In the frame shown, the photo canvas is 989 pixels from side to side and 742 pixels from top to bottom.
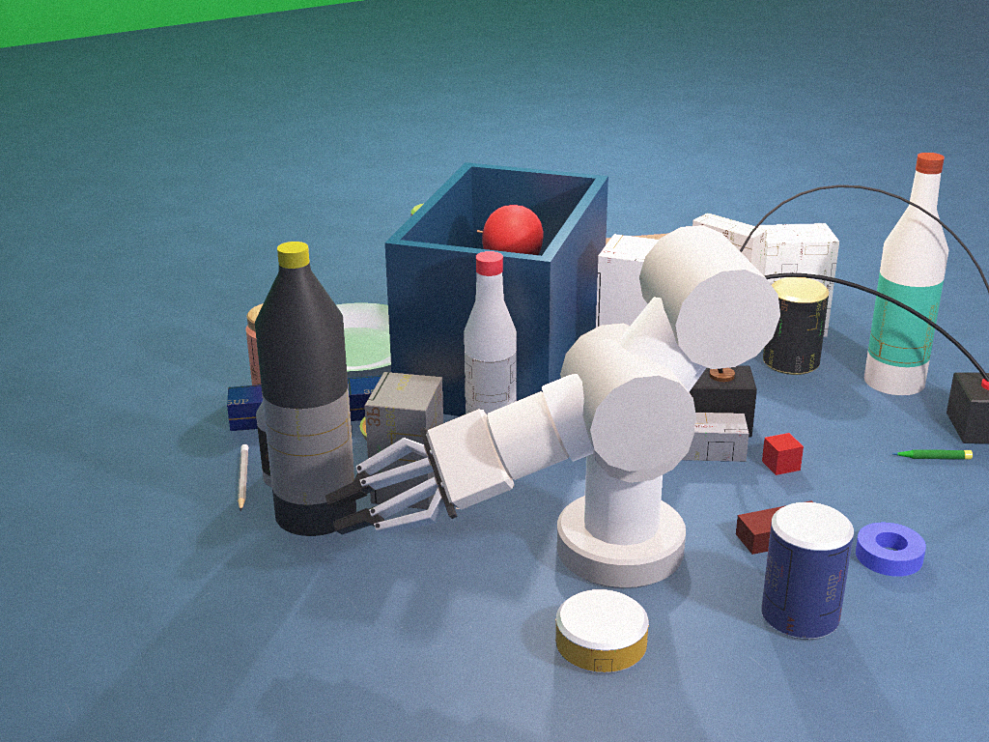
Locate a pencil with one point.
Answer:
(242, 475)

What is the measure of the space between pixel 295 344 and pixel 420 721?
0.379 meters

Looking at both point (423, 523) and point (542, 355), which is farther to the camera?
point (542, 355)

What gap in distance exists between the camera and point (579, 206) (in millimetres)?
1580

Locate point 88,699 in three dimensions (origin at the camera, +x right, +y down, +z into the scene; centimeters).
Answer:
(-36.0, 29.2, 112.2)

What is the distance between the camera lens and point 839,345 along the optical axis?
5.649ft

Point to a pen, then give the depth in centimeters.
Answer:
(937,454), 145.8 centimeters

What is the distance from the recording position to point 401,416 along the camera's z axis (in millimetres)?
1330

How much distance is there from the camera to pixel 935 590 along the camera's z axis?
125.0cm

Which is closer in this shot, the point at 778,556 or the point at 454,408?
the point at 778,556

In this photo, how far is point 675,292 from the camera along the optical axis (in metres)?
1.144

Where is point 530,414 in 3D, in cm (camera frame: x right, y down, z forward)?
(3.4, 4.1, 117.1)

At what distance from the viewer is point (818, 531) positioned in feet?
3.777

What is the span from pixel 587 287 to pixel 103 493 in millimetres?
652

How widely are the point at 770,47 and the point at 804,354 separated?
1.754m

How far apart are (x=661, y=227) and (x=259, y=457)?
903mm

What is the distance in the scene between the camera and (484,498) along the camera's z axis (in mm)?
1200

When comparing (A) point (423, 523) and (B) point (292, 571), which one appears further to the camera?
(B) point (292, 571)

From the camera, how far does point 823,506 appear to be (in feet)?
3.894
